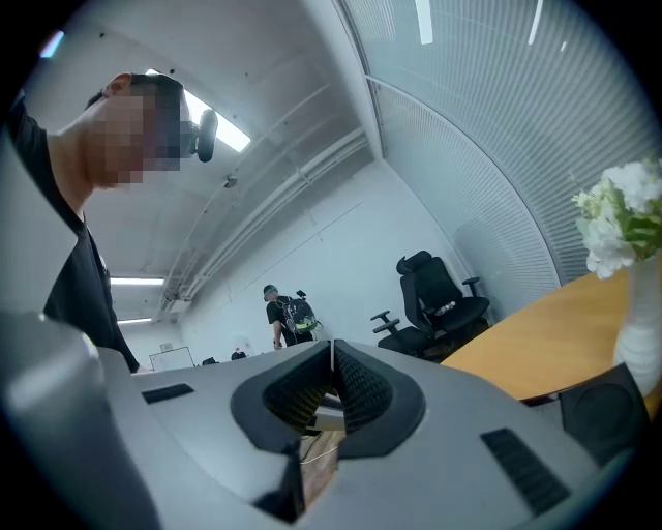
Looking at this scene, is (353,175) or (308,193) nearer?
(353,175)

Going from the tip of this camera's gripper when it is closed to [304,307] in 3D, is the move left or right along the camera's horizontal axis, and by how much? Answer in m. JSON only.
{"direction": "left", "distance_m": 0.317}

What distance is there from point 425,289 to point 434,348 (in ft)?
2.465

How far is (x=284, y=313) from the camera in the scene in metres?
1.775

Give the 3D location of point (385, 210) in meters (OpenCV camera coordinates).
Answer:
(0.707, -0.699, 1.946)

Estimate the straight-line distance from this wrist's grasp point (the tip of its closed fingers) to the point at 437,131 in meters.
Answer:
1.236

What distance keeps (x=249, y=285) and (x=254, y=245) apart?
2.557ft

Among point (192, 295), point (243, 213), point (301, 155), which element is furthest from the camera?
point (192, 295)

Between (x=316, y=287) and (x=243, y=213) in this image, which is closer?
(x=316, y=287)

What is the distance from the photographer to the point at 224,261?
2.714 m

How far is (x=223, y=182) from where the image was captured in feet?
5.023

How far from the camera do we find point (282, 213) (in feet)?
8.723

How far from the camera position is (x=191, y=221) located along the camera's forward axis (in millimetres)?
2482

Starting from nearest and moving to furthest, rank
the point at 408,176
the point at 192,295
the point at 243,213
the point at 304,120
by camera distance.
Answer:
the point at 408,176 → the point at 304,120 → the point at 243,213 → the point at 192,295

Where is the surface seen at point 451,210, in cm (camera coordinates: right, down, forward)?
(102.3, -45.3, 110.9)

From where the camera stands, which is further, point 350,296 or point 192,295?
point 192,295

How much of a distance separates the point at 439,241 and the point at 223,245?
126.01 inches

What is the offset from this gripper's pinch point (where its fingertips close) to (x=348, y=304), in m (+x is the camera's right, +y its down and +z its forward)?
(0.226, 0.501, 1.946)

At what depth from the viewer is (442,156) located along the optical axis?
0.811m

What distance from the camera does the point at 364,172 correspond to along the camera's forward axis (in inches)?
83.05

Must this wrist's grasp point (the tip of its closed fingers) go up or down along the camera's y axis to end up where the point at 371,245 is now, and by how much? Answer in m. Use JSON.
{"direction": "up", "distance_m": 0.284}

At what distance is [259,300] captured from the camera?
8.933 feet

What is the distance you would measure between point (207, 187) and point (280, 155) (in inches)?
57.18

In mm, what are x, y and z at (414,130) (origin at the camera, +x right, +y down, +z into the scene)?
(610, -982, 870)

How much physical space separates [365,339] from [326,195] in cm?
218.2

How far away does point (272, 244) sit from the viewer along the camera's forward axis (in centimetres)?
268.6

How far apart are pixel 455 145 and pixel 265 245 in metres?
2.904
